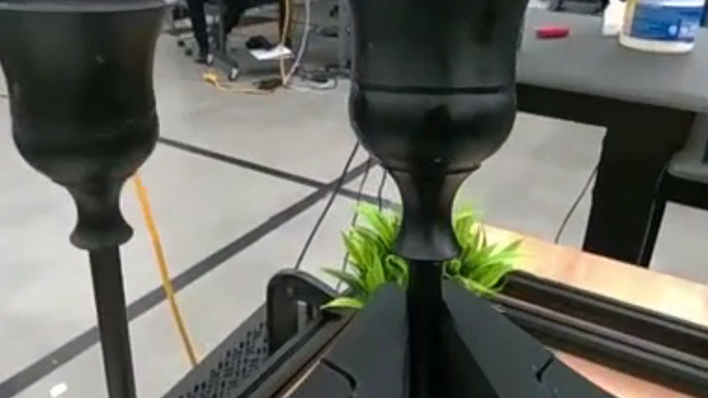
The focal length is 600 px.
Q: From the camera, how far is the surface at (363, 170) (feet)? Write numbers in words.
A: ten feet
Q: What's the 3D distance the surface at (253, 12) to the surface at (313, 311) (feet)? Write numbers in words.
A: fifteen feet
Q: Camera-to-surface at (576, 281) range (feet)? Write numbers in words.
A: two feet
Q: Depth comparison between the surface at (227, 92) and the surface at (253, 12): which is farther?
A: the surface at (253, 12)
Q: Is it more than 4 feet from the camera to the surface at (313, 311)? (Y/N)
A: N
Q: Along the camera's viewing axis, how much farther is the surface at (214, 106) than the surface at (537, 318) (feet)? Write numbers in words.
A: eleven feet
